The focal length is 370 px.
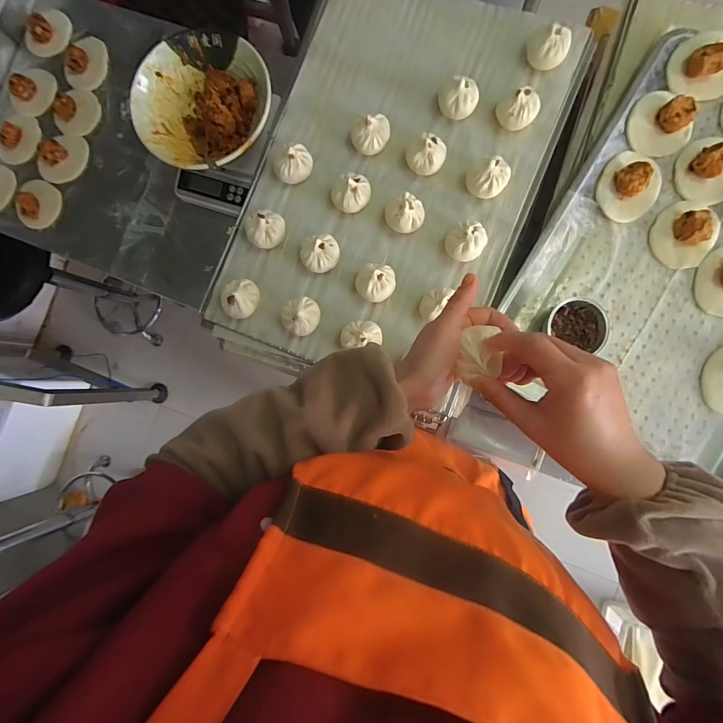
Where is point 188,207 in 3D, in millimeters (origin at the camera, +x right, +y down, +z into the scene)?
(-315, -281, 680)

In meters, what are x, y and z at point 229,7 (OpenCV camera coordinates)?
(-0.284, -0.761, 0.801)

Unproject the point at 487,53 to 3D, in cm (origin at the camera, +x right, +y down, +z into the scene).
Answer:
(18.2, -44.4, 53.7)

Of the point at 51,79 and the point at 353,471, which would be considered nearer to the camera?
the point at 353,471

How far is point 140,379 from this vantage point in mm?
1302

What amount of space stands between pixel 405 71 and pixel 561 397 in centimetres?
55.8

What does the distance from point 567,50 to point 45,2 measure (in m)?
0.935

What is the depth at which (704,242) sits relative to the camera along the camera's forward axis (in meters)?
0.512

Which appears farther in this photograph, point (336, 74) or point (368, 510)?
point (336, 74)

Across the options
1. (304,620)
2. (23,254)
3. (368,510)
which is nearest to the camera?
(304,620)

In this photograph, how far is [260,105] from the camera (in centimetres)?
57.6

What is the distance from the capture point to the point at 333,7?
1.846 ft

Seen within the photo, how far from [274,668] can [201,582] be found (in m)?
0.057

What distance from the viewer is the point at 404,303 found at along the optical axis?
1.768ft

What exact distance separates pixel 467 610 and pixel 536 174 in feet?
1.806

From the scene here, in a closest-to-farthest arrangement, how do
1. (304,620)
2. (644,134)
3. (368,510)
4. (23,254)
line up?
(304,620), (368,510), (644,134), (23,254)

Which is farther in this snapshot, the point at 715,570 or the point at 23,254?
the point at 23,254

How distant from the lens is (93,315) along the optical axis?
4.063ft

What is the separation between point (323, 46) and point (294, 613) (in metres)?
0.712

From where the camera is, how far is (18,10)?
67.7 cm

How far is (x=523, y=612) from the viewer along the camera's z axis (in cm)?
20.1

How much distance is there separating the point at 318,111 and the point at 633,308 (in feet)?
1.791

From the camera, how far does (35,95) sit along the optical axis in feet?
2.277
